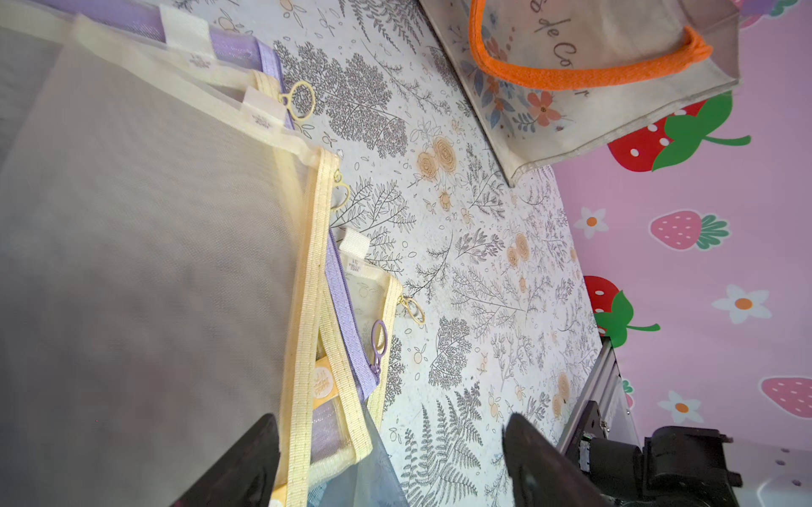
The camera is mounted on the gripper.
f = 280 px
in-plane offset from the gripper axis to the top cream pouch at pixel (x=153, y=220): Left: 12 centimeters, then up: 4 centimeters.
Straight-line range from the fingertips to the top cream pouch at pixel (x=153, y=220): 14 centimeters.
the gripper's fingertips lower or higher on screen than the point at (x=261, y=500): Higher.
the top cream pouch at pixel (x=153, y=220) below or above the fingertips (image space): Above.
